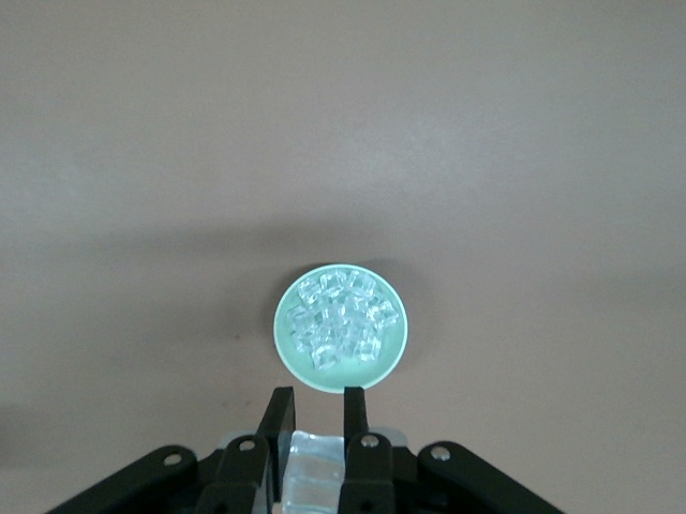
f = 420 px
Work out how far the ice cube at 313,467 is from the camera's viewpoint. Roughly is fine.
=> 0.15 m
